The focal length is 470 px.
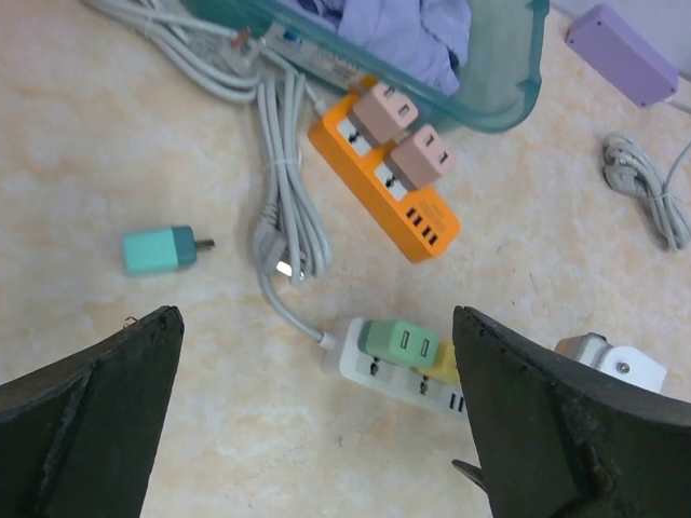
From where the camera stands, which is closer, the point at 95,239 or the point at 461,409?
the point at 95,239

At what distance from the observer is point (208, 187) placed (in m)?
0.360

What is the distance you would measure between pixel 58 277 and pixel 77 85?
14.3 cm

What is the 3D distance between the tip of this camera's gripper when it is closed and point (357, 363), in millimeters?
221

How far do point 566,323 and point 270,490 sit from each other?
1.181 ft

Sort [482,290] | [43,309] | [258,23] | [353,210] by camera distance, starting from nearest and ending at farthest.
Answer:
[43,309]
[258,23]
[353,210]
[482,290]

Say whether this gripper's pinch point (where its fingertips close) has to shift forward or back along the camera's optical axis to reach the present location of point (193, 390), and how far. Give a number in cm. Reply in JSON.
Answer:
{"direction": "forward", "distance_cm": 18.0}

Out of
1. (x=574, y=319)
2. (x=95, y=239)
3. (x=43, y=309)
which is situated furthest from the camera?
(x=574, y=319)

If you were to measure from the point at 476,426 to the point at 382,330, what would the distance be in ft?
0.670

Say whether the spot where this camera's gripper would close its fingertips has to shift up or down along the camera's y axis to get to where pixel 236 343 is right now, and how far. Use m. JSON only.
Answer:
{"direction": "down", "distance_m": 0.045}

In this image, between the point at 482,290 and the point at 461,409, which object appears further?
the point at 482,290

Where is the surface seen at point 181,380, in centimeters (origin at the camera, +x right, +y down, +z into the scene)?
(-11.7, 8.7, 32.6)

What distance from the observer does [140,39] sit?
0.356 metres

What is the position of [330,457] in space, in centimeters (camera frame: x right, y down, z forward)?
(-1.2, 15.7, 36.8)

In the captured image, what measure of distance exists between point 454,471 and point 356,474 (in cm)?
9.9

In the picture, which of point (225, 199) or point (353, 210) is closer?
point (225, 199)

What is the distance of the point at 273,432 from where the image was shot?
0.351 metres

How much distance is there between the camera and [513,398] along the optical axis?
10.8 centimetres

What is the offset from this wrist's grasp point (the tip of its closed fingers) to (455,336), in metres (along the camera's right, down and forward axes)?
(0.044, 0.005, 0.003)

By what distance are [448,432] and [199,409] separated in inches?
8.86

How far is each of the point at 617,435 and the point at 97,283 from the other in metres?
0.320

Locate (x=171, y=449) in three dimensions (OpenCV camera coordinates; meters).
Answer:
(-0.121, 0.132, 0.315)

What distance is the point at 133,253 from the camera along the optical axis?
290 millimetres

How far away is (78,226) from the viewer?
0.312 m

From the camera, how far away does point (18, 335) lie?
284mm

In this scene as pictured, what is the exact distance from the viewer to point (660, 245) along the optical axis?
63.0cm

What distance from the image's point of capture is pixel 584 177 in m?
0.583
